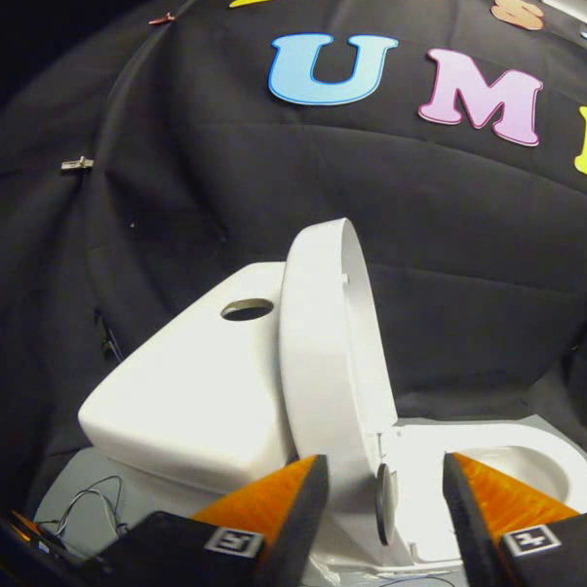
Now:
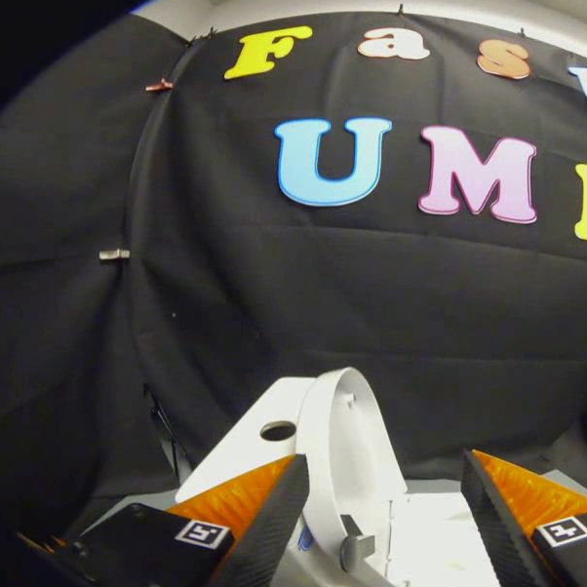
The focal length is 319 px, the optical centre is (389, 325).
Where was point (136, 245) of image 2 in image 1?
[101, 153]
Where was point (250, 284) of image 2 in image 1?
[221, 183]
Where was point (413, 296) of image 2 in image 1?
[403, 204]
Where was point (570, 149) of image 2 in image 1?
[576, 93]
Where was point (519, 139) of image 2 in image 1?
[526, 74]
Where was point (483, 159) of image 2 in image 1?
[489, 83]
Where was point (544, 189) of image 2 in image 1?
[548, 119]
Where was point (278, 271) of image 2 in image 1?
[254, 169]
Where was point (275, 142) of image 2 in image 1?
[271, 51]
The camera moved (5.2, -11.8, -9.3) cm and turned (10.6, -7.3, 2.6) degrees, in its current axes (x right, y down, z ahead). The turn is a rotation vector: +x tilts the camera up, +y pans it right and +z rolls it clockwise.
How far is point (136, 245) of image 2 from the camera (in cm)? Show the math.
In image 1: (101, 153)
Lens distortion: too large to triangulate
Estimated depth ≈ 72.2 cm
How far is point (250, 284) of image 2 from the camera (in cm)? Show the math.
In image 1: (221, 183)
Lens distortion: too large to triangulate
Estimated depth ≈ 81.8 cm
